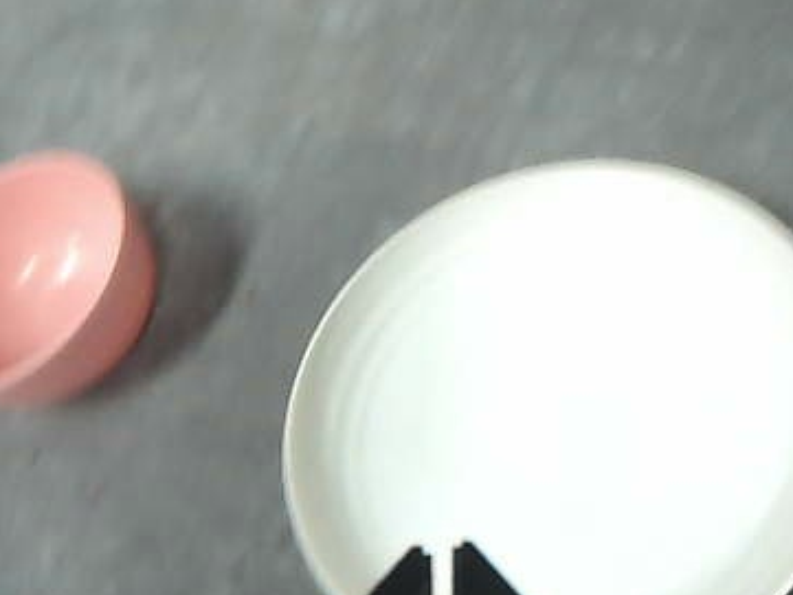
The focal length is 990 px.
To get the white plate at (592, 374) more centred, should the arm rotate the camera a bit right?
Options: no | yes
yes
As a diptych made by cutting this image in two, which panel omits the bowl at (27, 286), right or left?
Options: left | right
right
